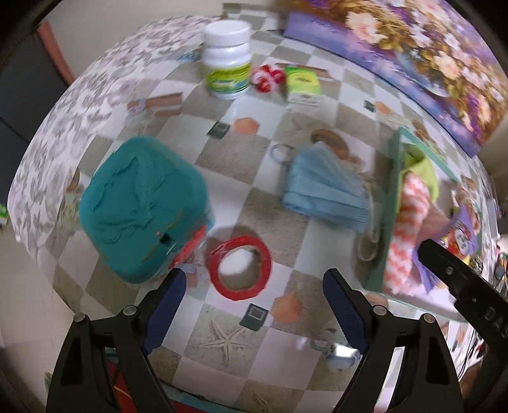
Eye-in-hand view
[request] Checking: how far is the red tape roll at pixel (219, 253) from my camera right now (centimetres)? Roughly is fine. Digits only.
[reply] 16
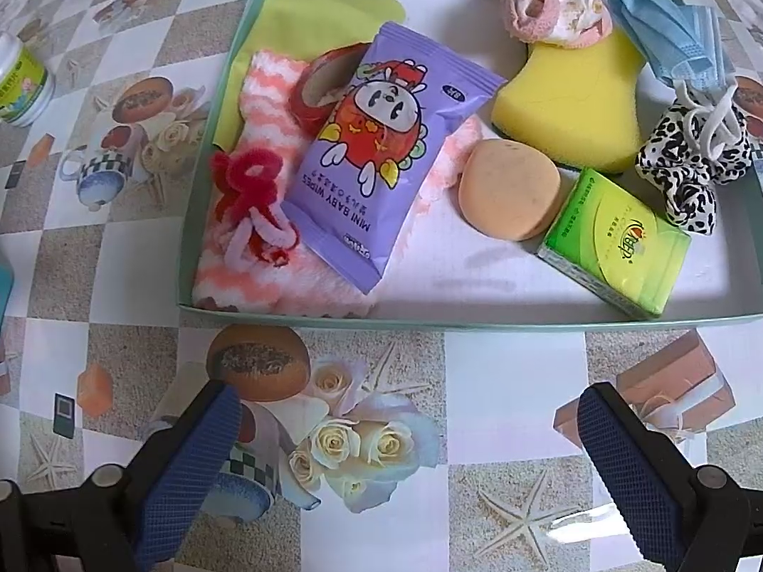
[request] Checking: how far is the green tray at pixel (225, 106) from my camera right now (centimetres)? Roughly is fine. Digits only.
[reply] 21
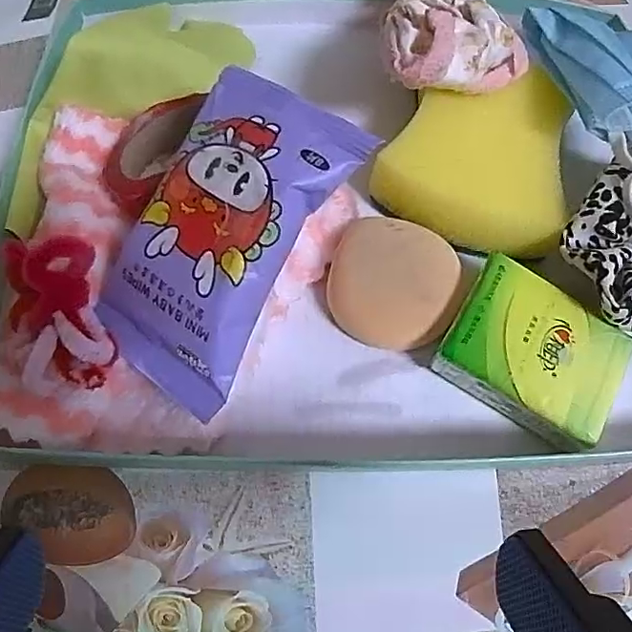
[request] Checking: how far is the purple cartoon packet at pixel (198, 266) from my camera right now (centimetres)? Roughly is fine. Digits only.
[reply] 17
